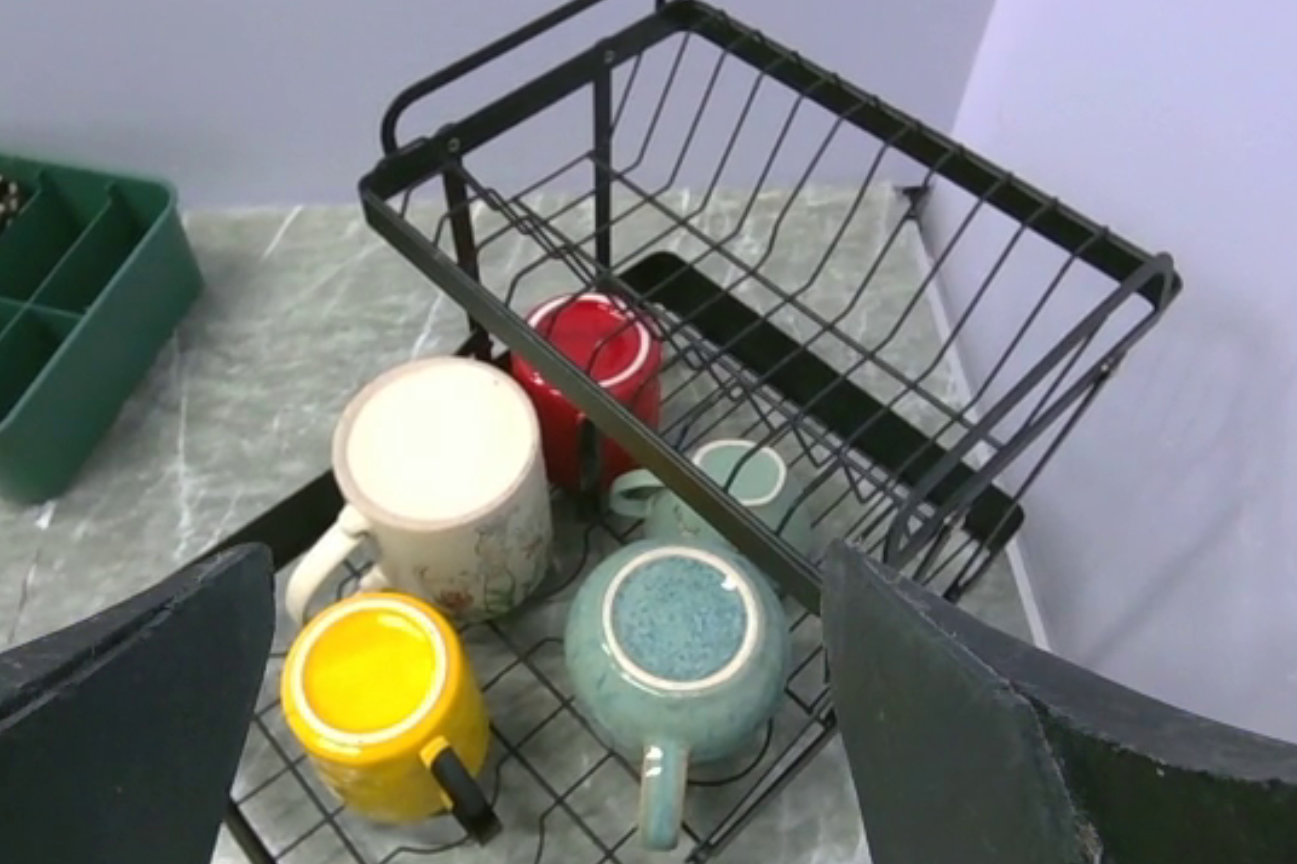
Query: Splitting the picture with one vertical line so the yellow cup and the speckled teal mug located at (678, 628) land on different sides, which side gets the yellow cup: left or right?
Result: left
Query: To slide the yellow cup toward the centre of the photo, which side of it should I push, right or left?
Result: left
